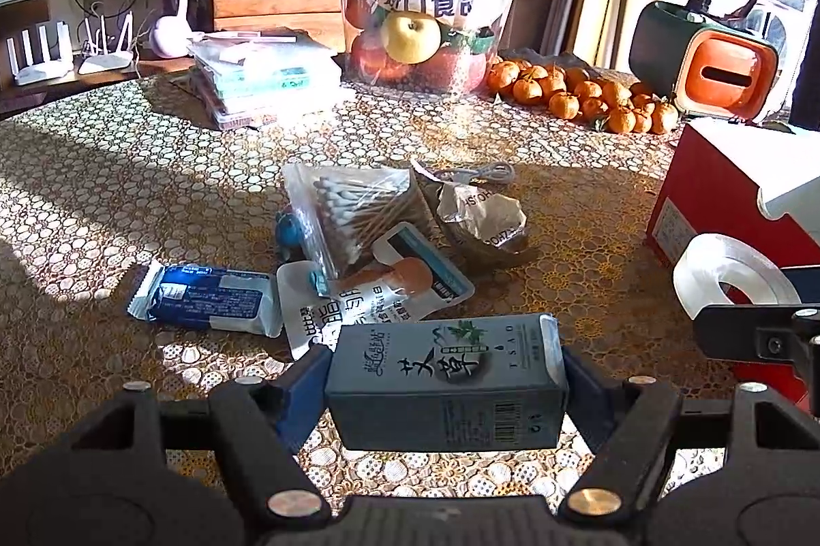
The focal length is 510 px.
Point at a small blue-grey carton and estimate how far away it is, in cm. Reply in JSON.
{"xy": [448, 381], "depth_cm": 13.1}
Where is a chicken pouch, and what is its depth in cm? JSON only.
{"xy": [376, 299], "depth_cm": 29.7}
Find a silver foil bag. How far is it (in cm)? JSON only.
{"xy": [482, 218], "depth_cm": 33.5}
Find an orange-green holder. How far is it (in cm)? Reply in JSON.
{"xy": [703, 71], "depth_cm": 60.8}
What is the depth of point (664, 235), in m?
0.382
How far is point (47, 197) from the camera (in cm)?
35.2
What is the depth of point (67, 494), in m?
0.050
